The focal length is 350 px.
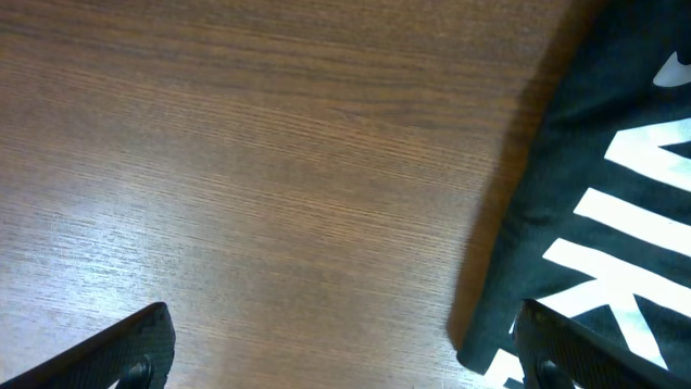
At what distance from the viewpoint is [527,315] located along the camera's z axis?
0.294 ft

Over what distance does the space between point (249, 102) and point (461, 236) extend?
0.488 feet

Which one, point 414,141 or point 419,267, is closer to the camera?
point 414,141

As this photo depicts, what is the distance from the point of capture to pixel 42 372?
61 mm

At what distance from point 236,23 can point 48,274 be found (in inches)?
8.54

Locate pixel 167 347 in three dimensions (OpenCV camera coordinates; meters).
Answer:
(-0.047, 0.040, 0.092)

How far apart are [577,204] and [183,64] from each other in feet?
0.751

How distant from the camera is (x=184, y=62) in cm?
19.8

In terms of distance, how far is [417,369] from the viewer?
246mm

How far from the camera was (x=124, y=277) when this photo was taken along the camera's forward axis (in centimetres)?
24.1

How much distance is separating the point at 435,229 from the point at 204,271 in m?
0.153

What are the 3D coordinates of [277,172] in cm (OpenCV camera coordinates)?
(-4.1, -1.3, 21.2)

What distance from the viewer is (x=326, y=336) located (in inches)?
9.57

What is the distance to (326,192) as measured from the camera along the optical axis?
214 mm

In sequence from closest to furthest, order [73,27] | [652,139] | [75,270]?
[652,139]
[73,27]
[75,270]

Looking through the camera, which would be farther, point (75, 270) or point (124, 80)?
point (75, 270)

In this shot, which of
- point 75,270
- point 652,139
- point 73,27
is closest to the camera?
point 652,139

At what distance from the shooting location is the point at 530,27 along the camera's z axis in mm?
181

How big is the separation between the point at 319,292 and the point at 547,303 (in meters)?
0.136

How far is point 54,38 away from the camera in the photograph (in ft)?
0.652

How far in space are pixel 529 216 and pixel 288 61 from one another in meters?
0.159

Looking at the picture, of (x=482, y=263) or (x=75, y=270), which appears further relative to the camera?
(x=75, y=270)

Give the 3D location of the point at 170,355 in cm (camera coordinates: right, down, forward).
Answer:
(-4.7, 4.3, 9.4)
